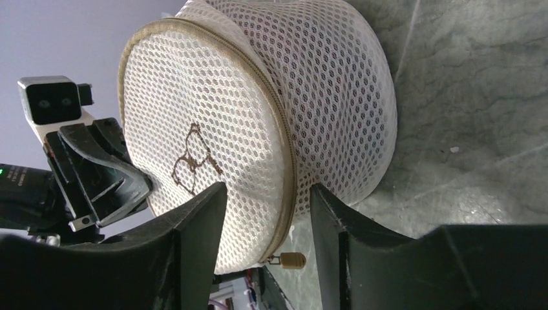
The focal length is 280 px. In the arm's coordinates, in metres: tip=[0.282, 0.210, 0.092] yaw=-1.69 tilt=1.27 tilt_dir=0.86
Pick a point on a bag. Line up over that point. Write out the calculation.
Bag: pixel (257, 99)
Where the gripper would land: (268, 188)
Gap right in the picture ≈ 0.010 m, after correcting for the viewing angle (in raw pixels, the point is left of the landing spot)
Gap up in the picture ≈ 0.049 m
Picture right, in the arm's axes = (cos(yaw), sin(yaw)) = (cos(-1.69), sin(-1.69)) = (-0.119, -0.993)
Picture up, in the arm's axes = (-sin(yaw), cos(yaw)) = (0.993, -0.119)
Move = gap right × picture right + gap up × picture up = 0.010 × (-0.119, -0.993) + 0.049 × (0.993, -0.119) = (0.047, -0.016) m
Target = tip + move = (0.282, 0.210) + (0.047, -0.016) = (0.329, 0.194) m
Distance to move = √(0.047² + (-0.016)²) = 0.050 m
Already lined up (within 0.02 m)? 0.050 ≥ 0.02, so no
